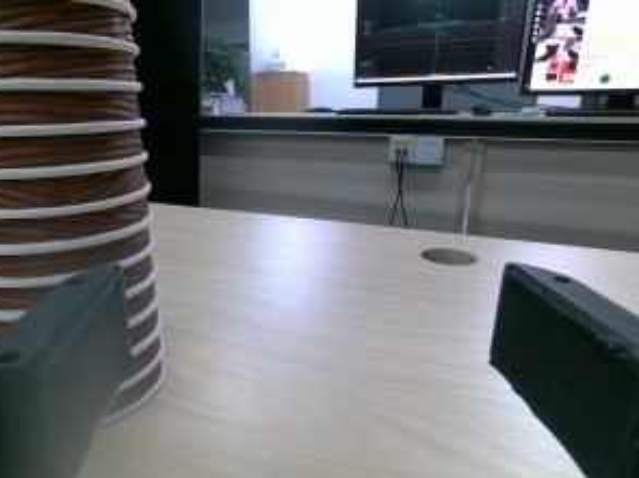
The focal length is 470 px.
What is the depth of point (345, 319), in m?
0.310
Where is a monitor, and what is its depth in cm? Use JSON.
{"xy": [434, 44], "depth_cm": 169.3}
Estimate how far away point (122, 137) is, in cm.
19.0
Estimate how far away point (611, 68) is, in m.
1.441
